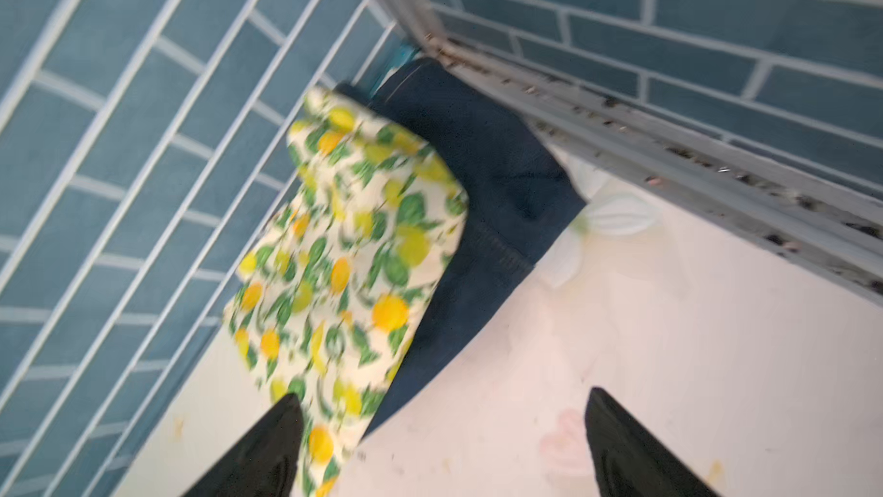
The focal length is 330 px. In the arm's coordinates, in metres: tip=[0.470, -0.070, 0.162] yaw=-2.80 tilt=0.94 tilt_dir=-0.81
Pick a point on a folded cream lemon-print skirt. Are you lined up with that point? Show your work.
Folded cream lemon-print skirt: at (349, 259)
Spot straight below the gripper: (545, 372)
Offset right in the picture ≈ -0.113 m
Offset up in the picture ≈ 0.068 m
Picture right, in the arm's axes = (cos(yaw), sin(yaw)) = (cos(-2.80), sin(-2.80)) = (-0.942, -0.335)
Picture up, in the arm's axes = (-sin(yaw), cos(yaw)) = (0.335, -0.942)
Move = offset right · picture right + offset up · picture up = -0.113 · (-0.942, -0.335) + 0.068 · (0.335, -0.942) = (0.129, -0.026) m
Target = tip + move = (0.470, -0.070) + (0.129, -0.026) = (0.599, -0.096) m
Length of the move = √(0.129² + (-0.026)²) = 0.132 m
Lined up (within 0.02 m)? 0.132 ≥ 0.02, so no
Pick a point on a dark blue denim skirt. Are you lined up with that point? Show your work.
Dark blue denim skirt: at (489, 178)
Spot straight below the gripper: (545, 372)
Offset right in the picture ≈ -0.016 m
Offset up in the picture ≈ 0.119 m
Picture right, in the arm's axes = (cos(yaw), sin(yaw)) = (cos(-2.80), sin(-2.80)) = (-0.942, -0.335)
Picture up, in the arm's axes = (-sin(yaw), cos(yaw)) = (0.335, -0.942)
Move = offset right · picture right + offset up · picture up = -0.016 · (-0.942, -0.335) + 0.119 · (0.335, -0.942) = (0.055, -0.107) m
Target = tip + move = (0.470, -0.070) + (0.055, -0.107) = (0.525, -0.177) m
Length of the move = √(0.055² + (-0.107)²) = 0.120 m
Lined up (within 0.02 m)? 0.120 ≥ 0.02, so no
